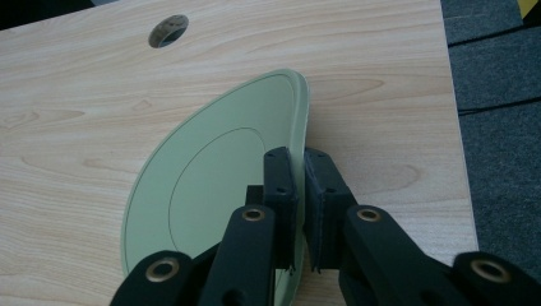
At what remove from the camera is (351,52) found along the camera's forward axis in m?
0.200

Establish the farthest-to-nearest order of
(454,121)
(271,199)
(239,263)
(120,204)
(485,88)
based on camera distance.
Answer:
(485,88)
(120,204)
(454,121)
(271,199)
(239,263)

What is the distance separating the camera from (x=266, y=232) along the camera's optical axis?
66 millimetres

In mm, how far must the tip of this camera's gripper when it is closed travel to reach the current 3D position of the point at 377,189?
64

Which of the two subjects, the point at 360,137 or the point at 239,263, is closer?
the point at 239,263

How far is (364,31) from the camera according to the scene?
0.675 feet

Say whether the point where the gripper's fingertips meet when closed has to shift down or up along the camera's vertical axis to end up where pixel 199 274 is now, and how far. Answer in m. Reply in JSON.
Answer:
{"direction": "down", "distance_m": 0.019}

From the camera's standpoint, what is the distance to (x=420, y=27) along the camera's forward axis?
191 millimetres

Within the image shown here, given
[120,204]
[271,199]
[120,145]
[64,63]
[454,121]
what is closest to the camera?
[271,199]

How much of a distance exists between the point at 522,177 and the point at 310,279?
32.53 inches

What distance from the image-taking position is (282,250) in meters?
0.082

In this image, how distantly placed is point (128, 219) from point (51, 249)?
0.237 feet

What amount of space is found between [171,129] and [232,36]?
0.342ft

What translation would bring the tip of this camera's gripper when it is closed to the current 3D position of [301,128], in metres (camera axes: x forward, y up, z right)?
(0.007, 0.019, 0.005)

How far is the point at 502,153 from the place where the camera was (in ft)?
2.391

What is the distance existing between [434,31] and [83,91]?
0.328m

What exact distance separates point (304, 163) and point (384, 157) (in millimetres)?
74

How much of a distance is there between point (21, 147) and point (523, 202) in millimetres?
960

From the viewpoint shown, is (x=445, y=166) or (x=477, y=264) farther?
(x=445, y=166)

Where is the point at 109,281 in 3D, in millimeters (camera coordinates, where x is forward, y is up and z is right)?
(176, -82, -103)

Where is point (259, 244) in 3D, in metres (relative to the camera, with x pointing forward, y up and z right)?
(0.062, -0.020, -0.002)

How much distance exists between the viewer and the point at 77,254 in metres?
0.194

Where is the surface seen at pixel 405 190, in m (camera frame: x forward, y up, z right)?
(0.146, -0.019, 0.072)

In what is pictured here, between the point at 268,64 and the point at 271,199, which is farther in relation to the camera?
the point at 268,64

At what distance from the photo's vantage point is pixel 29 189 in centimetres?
24.5

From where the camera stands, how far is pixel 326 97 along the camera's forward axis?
0.620 feet

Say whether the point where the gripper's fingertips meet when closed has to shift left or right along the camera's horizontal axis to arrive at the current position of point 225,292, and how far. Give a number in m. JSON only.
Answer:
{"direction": "left", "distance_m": 0.017}
